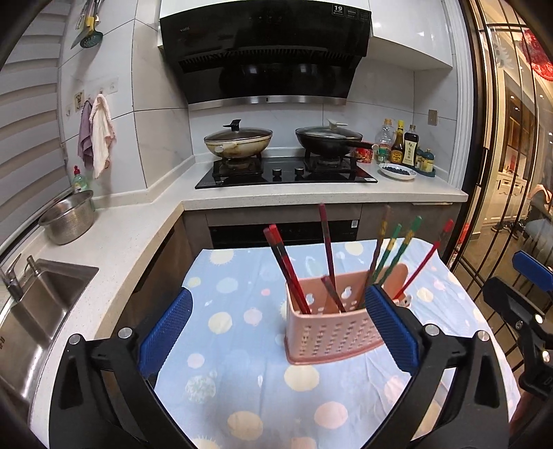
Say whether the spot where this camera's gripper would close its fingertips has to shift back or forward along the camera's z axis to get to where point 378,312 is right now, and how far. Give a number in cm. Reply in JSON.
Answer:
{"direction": "back", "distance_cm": 3.8}

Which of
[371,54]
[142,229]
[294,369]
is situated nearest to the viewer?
[294,369]

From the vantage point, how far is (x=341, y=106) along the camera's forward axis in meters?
1.088

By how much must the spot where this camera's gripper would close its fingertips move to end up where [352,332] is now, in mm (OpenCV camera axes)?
(100, 109, 114)

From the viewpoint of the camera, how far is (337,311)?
0.304 metres

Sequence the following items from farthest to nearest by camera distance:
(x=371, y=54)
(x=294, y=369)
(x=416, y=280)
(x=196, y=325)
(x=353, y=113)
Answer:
(x=353, y=113) → (x=371, y=54) → (x=416, y=280) → (x=196, y=325) → (x=294, y=369)

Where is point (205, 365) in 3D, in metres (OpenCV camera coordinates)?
(-0.118, 0.232, 0.279)

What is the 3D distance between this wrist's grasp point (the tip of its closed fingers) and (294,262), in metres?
0.372

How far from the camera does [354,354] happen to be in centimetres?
29.0

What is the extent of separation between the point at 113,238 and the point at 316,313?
596 millimetres

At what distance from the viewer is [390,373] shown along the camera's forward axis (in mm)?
249

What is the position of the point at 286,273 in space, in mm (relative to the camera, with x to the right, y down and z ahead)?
(12, 59, 252)

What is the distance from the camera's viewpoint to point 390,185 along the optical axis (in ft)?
2.652

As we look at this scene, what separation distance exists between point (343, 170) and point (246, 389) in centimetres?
91.1

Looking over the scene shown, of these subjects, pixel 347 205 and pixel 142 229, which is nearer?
pixel 142 229

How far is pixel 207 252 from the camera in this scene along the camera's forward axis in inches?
21.02

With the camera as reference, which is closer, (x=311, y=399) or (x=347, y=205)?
(x=311, y=399)

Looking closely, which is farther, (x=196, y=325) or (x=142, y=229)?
(x=142, y=229)

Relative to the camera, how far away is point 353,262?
0.495 metres

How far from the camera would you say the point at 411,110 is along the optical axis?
3.534 feet

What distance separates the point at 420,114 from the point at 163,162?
151.3 centimetres

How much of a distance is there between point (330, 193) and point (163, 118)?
0.790 meters

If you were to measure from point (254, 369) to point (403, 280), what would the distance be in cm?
27.3

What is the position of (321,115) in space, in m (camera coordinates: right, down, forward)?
(0.261, -0.637, 1.117)

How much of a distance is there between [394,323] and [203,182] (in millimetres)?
875

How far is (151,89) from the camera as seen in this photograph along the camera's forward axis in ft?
2.029

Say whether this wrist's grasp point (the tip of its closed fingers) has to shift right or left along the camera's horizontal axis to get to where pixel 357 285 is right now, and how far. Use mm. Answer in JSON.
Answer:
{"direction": "right", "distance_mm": 118}
